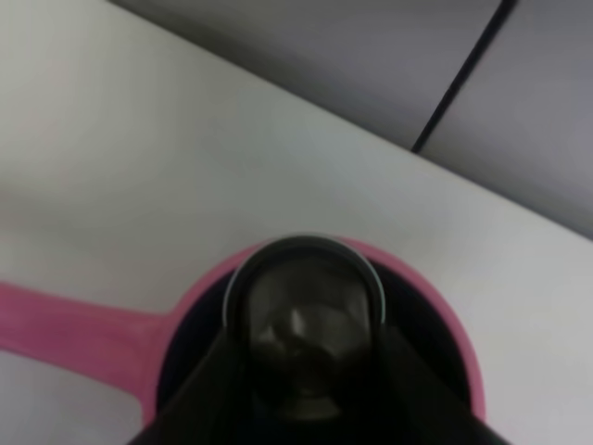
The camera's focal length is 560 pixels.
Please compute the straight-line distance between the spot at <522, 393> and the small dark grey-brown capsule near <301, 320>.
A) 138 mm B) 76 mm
A
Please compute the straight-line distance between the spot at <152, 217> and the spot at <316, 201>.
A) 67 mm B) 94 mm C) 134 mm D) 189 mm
A
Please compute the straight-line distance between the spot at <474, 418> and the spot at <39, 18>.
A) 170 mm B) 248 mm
B
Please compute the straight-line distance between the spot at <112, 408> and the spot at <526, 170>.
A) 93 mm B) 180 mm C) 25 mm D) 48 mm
B
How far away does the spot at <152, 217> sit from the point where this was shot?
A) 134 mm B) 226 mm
B
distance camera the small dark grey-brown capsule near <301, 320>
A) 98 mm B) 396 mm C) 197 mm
A
